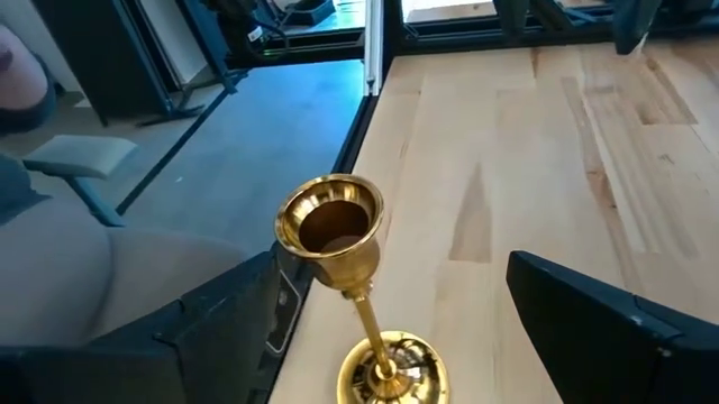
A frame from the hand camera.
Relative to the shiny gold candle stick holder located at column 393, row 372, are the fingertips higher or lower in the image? Higher.
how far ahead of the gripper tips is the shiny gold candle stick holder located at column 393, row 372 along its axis 6.5 cm.
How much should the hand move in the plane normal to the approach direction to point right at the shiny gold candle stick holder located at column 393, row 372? Right: 0.5 cm, down: 11.0 cm.
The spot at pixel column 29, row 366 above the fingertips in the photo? No.
